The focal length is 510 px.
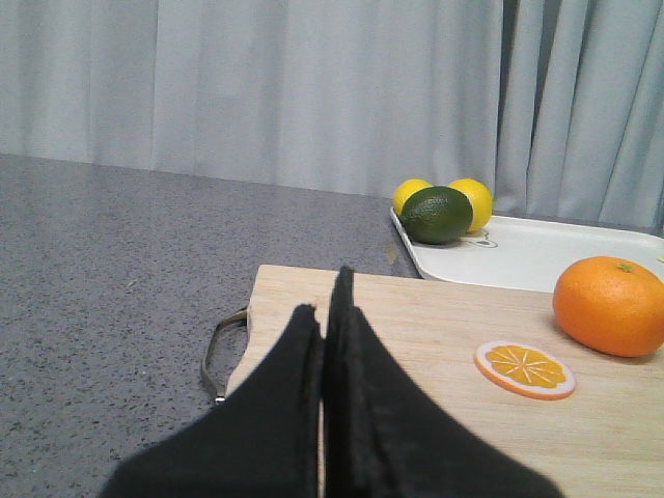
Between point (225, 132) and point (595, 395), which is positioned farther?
point (225, 132)

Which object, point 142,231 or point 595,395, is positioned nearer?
point 595,395

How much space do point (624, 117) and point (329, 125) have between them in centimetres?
44.7

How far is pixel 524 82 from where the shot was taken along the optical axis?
2.451 ft

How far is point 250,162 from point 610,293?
1.787ft

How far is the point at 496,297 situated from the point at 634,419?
15.1 cm

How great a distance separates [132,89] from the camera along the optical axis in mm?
718

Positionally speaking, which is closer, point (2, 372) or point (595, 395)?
point (2, 372)

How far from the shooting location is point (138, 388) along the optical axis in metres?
0.271

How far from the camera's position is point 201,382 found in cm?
28.3

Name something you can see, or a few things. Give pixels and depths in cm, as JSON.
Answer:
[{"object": "metal handle", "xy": [220, 358], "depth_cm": 30.8}]

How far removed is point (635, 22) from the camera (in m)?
0.732

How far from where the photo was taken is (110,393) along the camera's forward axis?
10.42 inches

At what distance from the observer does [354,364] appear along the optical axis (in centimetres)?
9.1

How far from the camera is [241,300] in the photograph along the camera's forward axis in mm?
387

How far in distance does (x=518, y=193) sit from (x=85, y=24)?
67.1 cm

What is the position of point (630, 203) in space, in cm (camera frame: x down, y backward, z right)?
(-3.6, -82.7, 47.9)

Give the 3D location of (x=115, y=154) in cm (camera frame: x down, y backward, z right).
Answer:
(-10.5, -74.6, -31.6)
